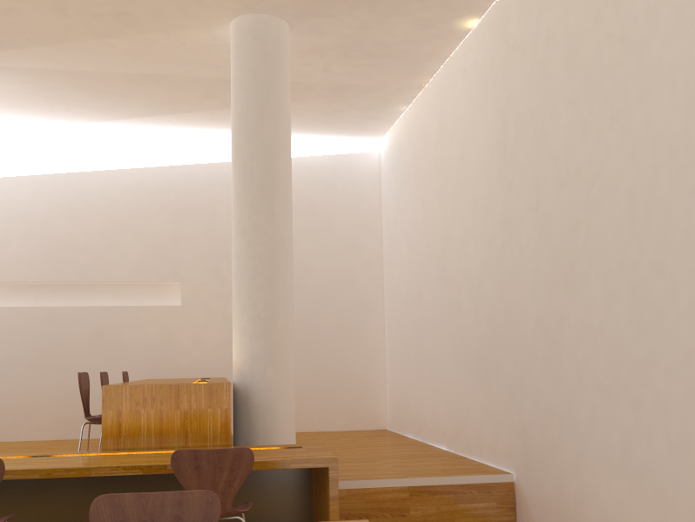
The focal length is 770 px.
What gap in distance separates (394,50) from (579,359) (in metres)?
3.13

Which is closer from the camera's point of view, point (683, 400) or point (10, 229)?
point (683, 400)

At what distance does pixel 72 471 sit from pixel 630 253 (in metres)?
2.83

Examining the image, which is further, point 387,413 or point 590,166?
point 387,413

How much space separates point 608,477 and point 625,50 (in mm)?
2004

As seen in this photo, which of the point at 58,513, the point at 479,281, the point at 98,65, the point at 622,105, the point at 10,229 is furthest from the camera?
the point at 10,229

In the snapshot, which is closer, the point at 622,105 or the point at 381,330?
the point at 622,105

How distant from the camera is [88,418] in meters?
4.94

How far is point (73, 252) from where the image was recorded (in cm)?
814

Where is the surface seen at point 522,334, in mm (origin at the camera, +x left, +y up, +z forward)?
(-1075, -450, 4746)

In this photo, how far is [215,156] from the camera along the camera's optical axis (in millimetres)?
8657

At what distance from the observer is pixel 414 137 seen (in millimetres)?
7366

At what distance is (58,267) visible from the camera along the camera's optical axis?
8092 mm

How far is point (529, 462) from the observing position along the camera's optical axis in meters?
4.64

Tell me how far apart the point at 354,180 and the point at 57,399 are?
156 inches

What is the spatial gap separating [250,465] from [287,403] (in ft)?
5.09

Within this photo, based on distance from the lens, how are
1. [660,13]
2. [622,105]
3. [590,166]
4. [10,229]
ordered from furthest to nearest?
[10,229] > [590,166] > [622,105] > [660,13]

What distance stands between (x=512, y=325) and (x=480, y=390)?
0.79m

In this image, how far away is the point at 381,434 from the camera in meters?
7.83

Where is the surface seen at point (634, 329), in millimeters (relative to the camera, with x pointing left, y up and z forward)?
(-1289, -310, 3493)

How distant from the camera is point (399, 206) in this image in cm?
794

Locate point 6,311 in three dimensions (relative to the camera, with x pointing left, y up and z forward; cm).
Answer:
(355, -53, 794)

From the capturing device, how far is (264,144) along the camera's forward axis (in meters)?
5.33
